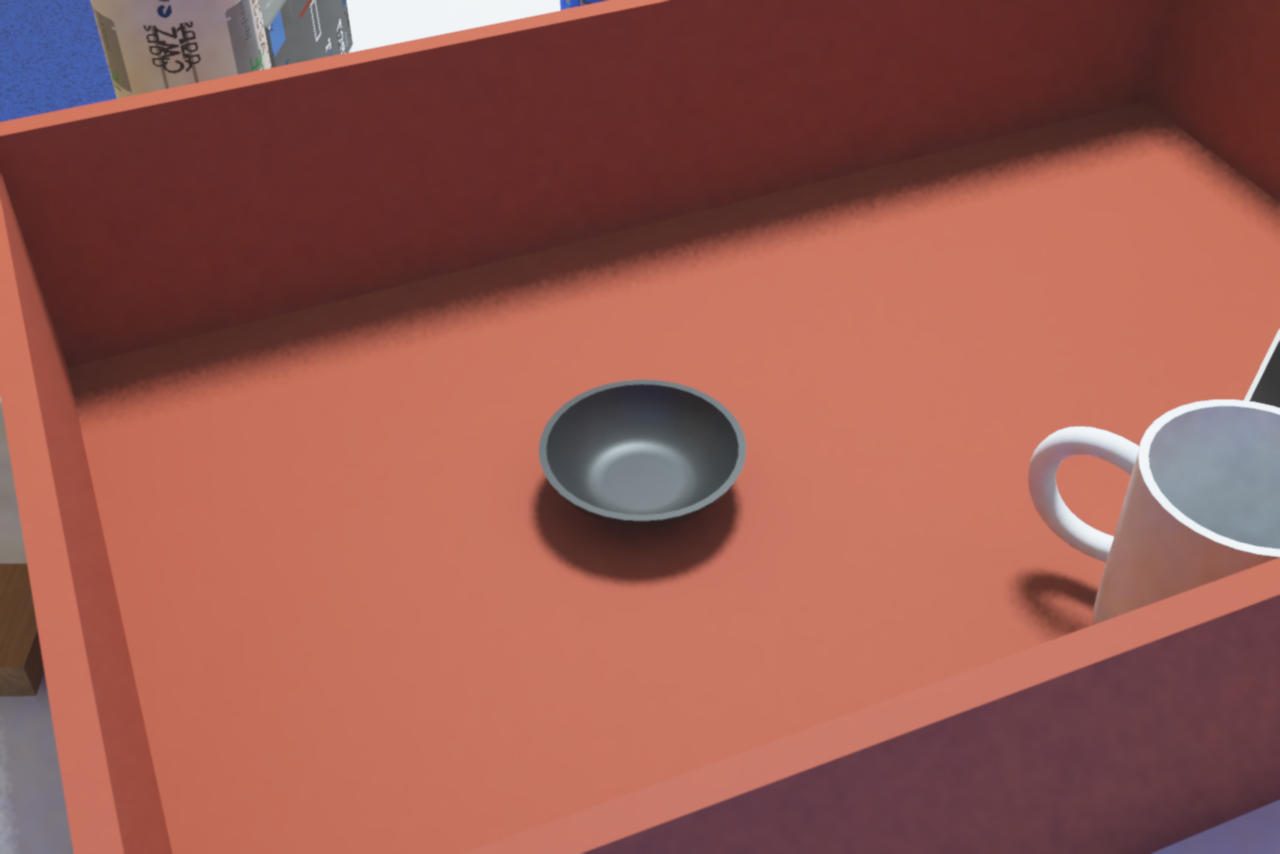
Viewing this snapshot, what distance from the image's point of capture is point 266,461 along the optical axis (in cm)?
62.2

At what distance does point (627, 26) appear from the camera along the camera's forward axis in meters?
0.673

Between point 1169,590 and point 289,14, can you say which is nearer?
point 1169,590

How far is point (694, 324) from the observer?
68.8cm

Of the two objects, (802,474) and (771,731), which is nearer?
(771,731)

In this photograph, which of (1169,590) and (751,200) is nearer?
(1169,590)

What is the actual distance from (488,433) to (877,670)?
196 millimetres

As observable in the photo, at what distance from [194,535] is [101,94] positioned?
86.39 inches

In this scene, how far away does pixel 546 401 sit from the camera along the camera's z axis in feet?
2.129

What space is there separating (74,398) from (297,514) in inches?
5.14

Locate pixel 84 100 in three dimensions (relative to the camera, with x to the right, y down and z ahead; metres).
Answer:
(-0.940, -0.553, 2.550)

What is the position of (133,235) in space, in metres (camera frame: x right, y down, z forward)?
(-0.216, -0.082, 0.641)

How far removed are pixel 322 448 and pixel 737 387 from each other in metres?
0.179

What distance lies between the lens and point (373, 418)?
642mm

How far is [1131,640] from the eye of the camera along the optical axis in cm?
39.7

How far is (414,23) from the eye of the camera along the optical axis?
0.916 m

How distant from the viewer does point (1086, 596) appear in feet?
1.848

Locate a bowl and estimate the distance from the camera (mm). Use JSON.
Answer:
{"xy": [642, 453], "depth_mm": 618}
